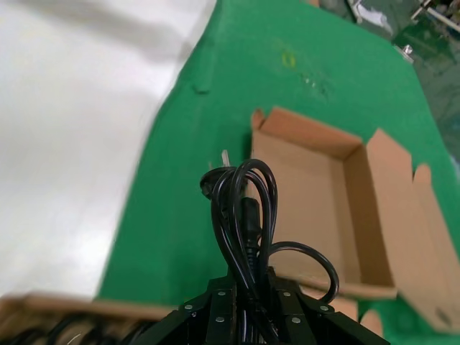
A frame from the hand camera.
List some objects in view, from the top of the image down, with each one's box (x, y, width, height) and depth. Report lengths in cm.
1. open brown cardboard box: [252, 108, 208, 225]; 40.6 cm
2. open brown cardboard box: [0, 293, 173, 46]; 24.6 cm

